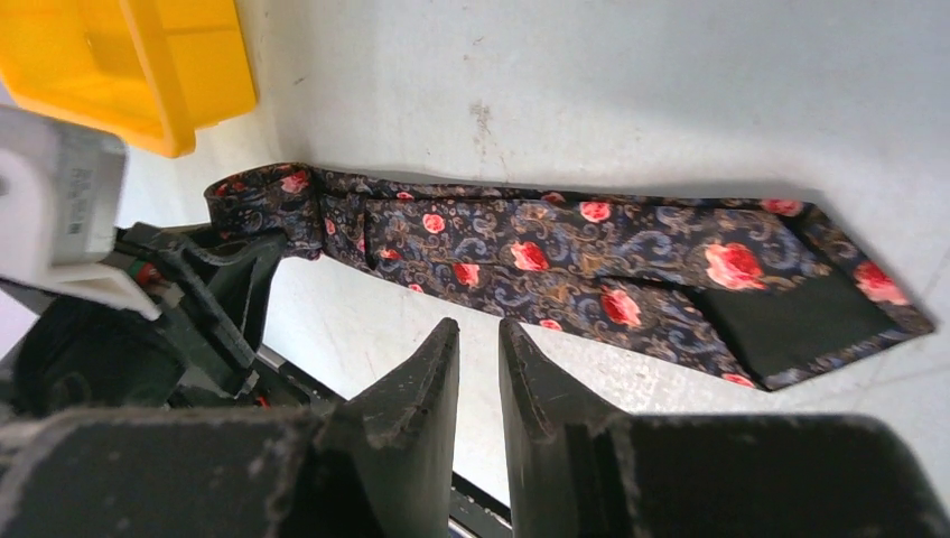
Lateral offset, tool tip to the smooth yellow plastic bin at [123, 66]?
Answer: Just about 27.9 cm to the left.
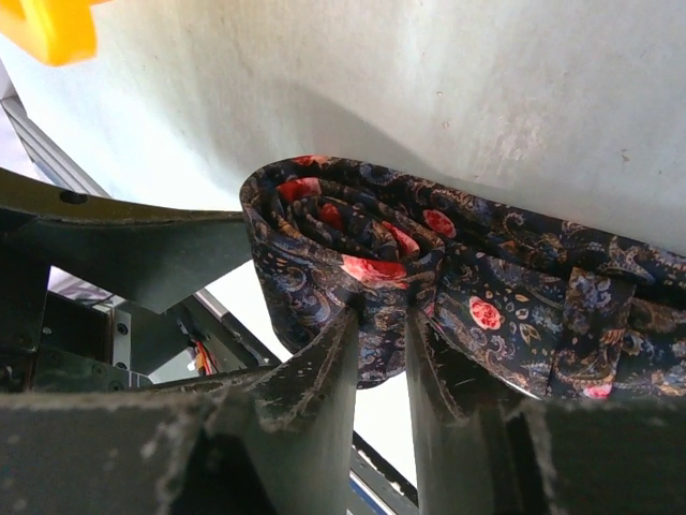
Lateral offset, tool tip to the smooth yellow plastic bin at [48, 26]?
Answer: Just about 7.9 cm to the left.
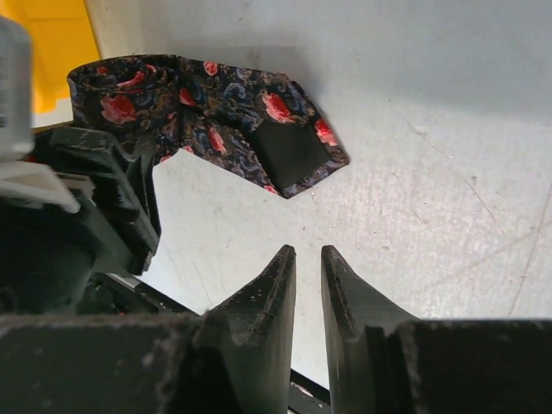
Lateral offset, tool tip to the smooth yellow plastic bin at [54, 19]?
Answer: Just about 18.3 cm to the left.
